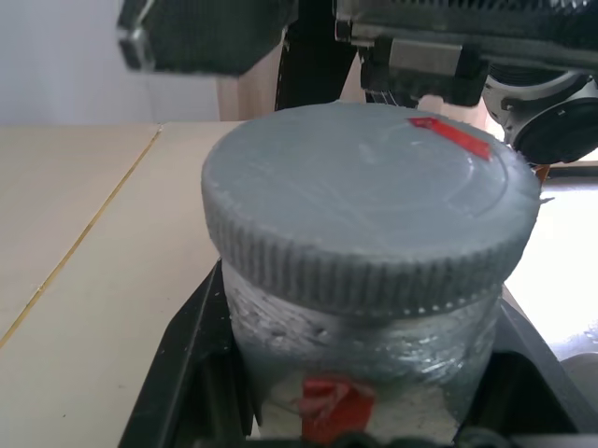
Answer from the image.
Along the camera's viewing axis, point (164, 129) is 59.8 cm out.
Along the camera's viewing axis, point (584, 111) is 22.8 cm out.
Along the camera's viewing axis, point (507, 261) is 5.4 cm out.
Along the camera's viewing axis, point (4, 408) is 21.6 cm out.
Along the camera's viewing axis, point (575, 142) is 23.9 cm out.
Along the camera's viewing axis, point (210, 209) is 5.7 cm out.
